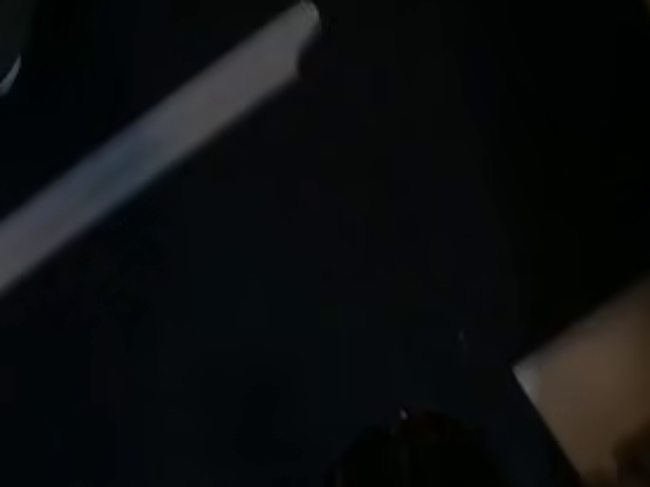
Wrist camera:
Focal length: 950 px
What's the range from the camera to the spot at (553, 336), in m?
0.638 m
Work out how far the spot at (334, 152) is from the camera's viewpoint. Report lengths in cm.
58.1 cm
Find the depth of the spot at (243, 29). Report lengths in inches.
21.9 in
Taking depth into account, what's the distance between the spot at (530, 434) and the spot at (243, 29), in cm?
33.6 cm
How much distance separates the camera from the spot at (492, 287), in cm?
61.7 cm
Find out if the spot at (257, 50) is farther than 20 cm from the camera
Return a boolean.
True
